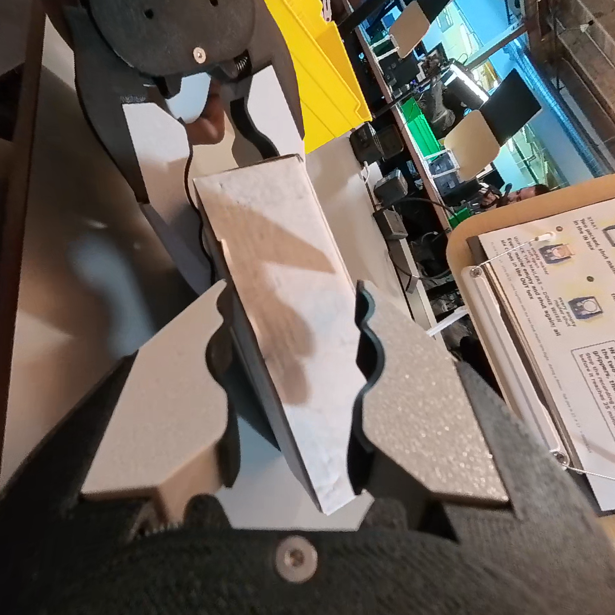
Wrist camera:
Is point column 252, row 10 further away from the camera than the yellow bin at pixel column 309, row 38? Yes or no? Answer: No
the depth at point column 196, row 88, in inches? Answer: 7.2 in
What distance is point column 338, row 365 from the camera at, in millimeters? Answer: 155 mm
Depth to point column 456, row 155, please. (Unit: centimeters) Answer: 208.9 cm
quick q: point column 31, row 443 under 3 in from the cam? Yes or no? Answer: No
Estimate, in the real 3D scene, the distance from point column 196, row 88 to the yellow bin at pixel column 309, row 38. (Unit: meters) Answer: 0.253 m
